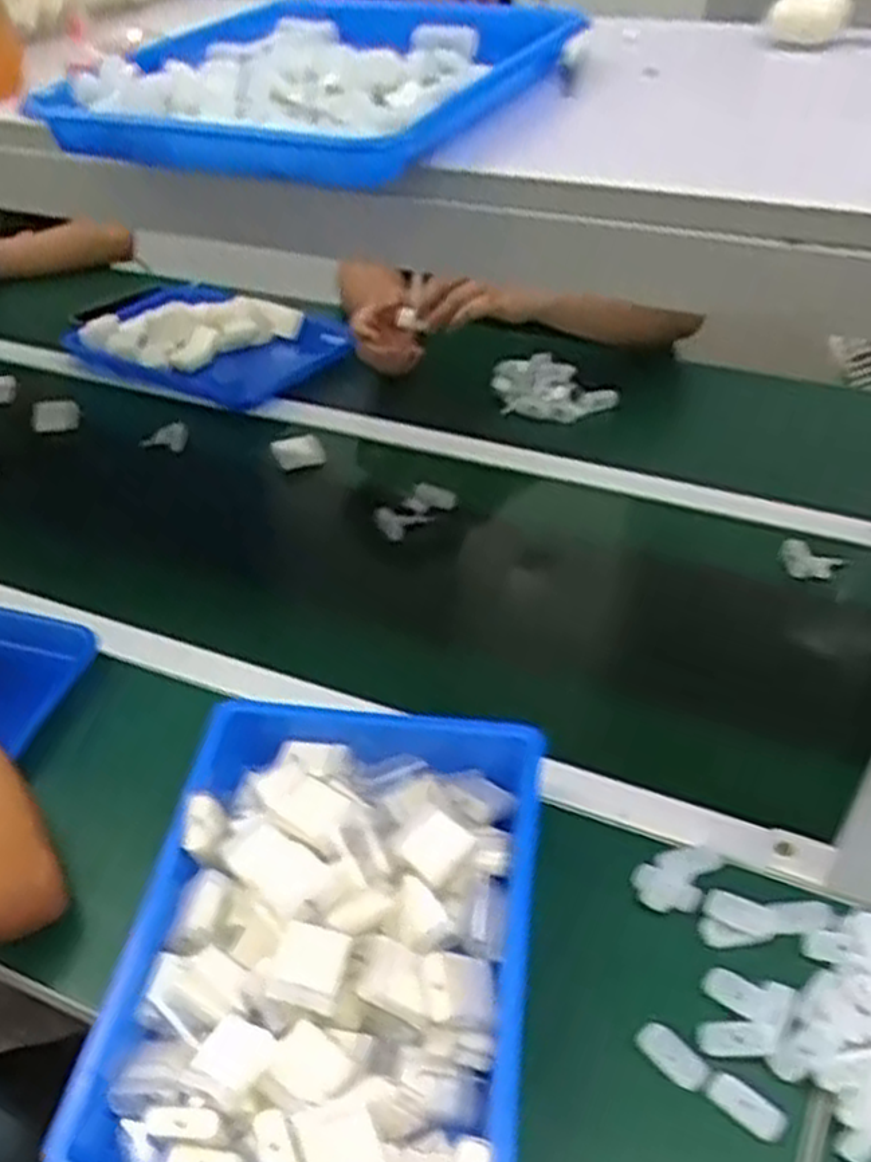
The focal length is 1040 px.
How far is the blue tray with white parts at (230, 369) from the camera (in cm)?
119.7
